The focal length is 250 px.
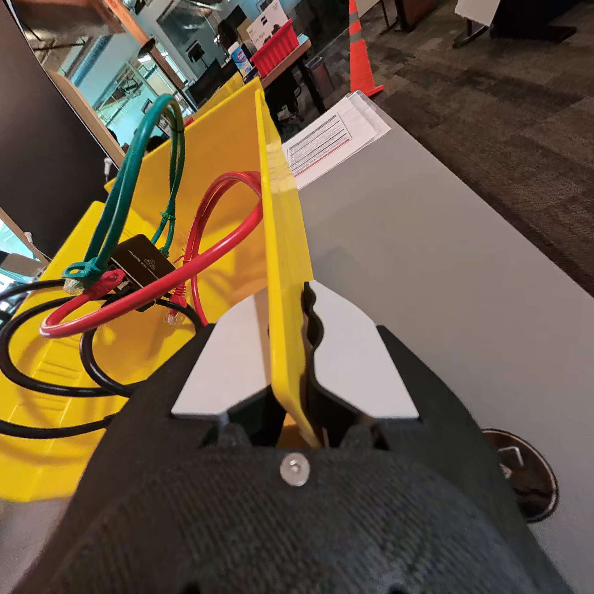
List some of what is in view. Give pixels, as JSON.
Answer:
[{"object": "yellow bin", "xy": [282, 257]}]

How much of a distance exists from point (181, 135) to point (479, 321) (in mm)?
241

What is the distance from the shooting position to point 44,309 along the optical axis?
0.173 m

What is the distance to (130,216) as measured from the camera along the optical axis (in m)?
0.273

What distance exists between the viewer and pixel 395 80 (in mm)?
2361

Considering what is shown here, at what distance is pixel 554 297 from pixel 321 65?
13.954 ft

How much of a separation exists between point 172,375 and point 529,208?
4.283 feet

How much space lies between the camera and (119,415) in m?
0.063

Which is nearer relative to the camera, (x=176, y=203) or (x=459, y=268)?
(x=459, y=268)

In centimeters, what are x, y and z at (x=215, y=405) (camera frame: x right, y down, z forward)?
(-2.2, 2.9, 6.6)

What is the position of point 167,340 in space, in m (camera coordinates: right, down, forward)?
(-0.123, 0.041, 0.236)

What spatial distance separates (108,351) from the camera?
0.209m

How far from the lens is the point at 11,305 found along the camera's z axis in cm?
197.3

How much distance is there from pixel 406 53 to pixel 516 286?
370.2 centimetres

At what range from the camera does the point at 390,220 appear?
0.253m

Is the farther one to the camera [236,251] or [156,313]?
[236,251]

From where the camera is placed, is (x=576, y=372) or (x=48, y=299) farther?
(x=48, y=299)

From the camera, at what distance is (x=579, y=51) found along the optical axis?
124.6 centimetres
